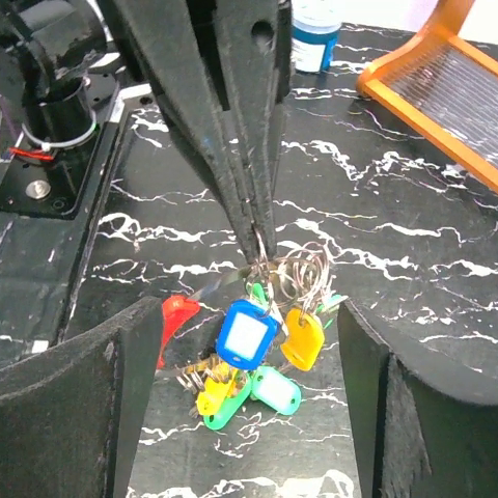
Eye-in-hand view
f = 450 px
(1) How far must the arm move sideways so the gripper is aligned with the yellow key at (305, 322)? Answer in a sentence.
Solution: That's 2.3 centimeters to the right.
(2) Advance the TCP 0.8 centimeters along its approach direction: would it remain short of the yellow key at (305, 322)? Write 1 for yes and 0 for no.
Solution: 1
